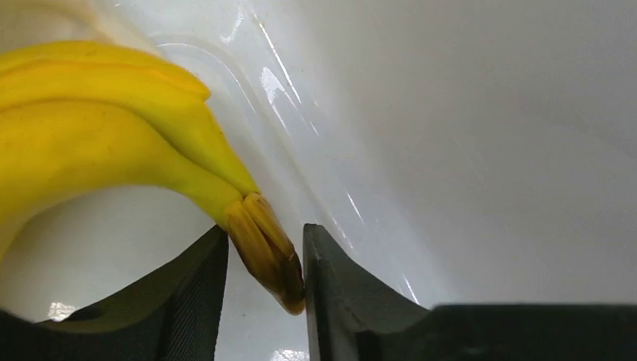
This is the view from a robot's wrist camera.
camera depth of the point at (424, 8) - 0.19 m.
depth excess of the point at (407, 125) over the point at (67, 204) - 0.03 m.
the point at (123, 38) observed depth - 0.14 m.
farther from lens, the point at (1, 75) or the point at (453, 39) - The point at (453, 39).
depth to the point at (189, 109) - 0.12 m.
distance between the point at (424, 8) and the point at (67, 204) - 0.17 m.
the point at (123, 38) / the point at (189, 109) distance - 0.05 m.
d(the point at (453, 39), the point at (1, 75)) - 0.17 m.
